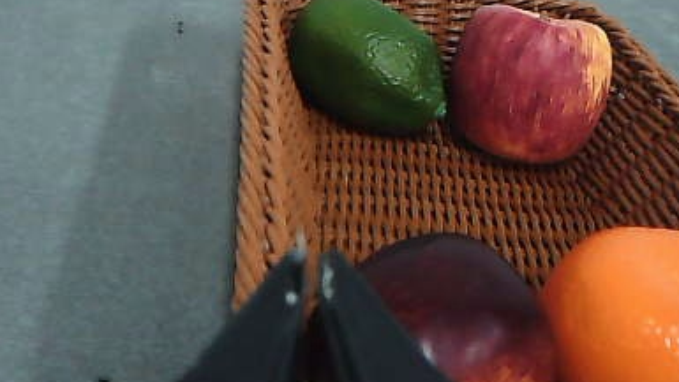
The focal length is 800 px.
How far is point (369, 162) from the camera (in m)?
0.361
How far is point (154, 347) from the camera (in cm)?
26.7
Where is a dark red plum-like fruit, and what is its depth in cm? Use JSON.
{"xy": [466, 317], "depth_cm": 20.8}
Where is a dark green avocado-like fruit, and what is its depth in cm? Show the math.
Position in the image: (367, 62)
Opposite edges: (296, 21), (445, 115)
Apparent size = sqrt((445 - 296)^2 + (115 - 21)^2) = 176 px
Physical size: about 8.3 cm
Distance from the camera = focal length * physical size / apparent size = 800 * 8.3 / 176 = 37.7 cm
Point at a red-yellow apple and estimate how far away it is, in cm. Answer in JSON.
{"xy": [533, 81], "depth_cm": 34.3}
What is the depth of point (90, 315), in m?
0.274
